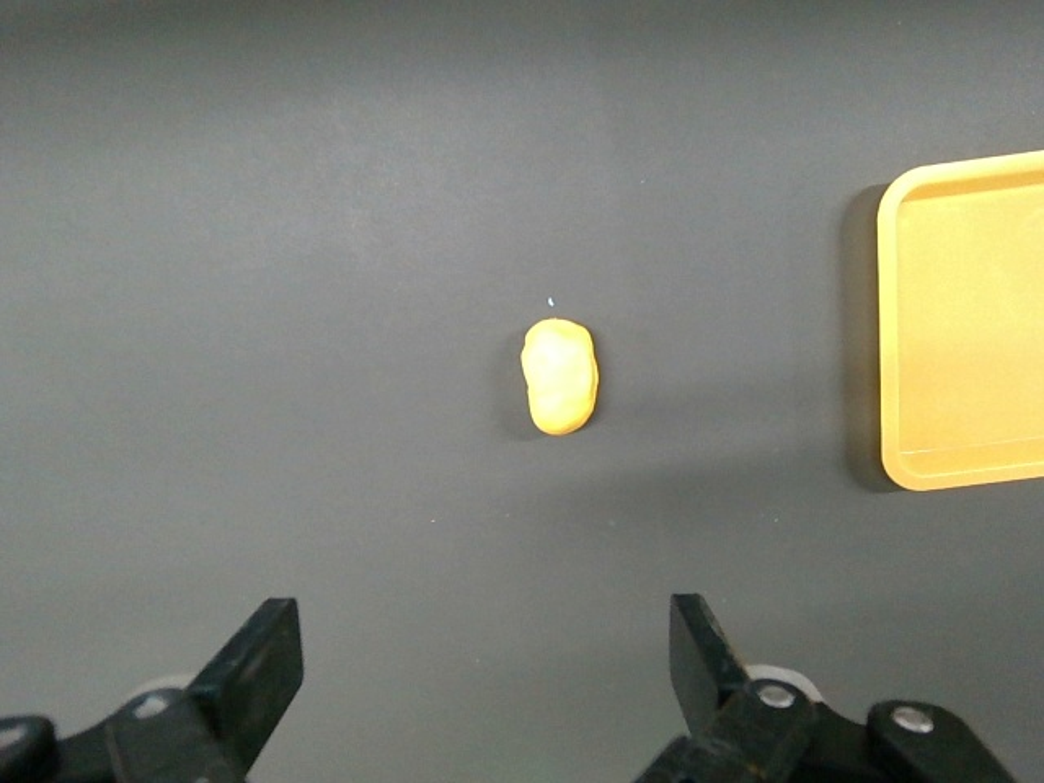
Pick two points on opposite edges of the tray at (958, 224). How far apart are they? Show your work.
Real span ≈ 26.4 cm
Edges: (960, 162), (960, 485)
Apparent span = 485 - 162 = 323 px
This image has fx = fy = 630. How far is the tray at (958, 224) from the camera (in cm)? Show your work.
Distance from the camera = focal length × real span / apparent span = 630 × 26.4 / 323 = 51.5 cm
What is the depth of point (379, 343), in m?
0.541
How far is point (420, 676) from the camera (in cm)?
60.3
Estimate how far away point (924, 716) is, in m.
0.096
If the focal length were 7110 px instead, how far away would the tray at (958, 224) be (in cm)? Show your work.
Distance from the camera = focal length × real span / apparent span = 7110 × 26.4 / 323 = 581.1 cm
